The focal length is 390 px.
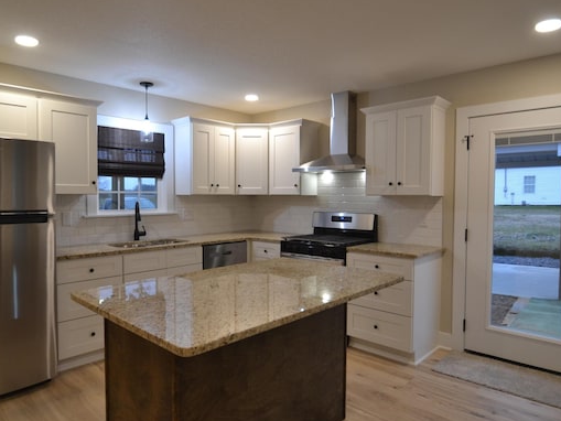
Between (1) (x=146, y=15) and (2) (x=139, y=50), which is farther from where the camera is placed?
(2) (x=139, y=50)

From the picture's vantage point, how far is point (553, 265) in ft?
10.4

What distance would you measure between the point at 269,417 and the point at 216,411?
0.36 m

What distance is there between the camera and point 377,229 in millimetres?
4097

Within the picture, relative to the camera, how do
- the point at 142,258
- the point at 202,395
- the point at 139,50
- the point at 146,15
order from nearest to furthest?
the point at 202,395
the point at 146,15
the point at 139,50
the point at 142,258

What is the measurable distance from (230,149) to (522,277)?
318 cm

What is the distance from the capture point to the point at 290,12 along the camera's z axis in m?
2.38

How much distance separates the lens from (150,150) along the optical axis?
4251 mm

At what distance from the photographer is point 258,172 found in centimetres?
467

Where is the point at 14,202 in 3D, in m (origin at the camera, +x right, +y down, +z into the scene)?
(-1.83, -0.06, 2.69)

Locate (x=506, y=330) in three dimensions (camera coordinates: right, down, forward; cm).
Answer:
(189, 100, 334)

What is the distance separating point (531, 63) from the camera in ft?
10.4

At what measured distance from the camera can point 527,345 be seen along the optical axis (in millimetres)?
3234

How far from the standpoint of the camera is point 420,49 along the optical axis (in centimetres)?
297

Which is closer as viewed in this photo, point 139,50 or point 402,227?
point 139,50

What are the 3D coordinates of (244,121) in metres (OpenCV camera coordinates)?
(-0.48, -1.18, 5.22)

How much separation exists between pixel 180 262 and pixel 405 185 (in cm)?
223

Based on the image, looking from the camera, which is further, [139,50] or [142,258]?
[142,258]

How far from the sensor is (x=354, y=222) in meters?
4.22

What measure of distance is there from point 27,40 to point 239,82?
1.74 metres

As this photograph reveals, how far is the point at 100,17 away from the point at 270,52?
1.20 metres

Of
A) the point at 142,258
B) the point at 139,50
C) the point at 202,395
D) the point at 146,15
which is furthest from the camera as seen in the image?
the point at 142,258

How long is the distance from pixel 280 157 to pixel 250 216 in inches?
43.8
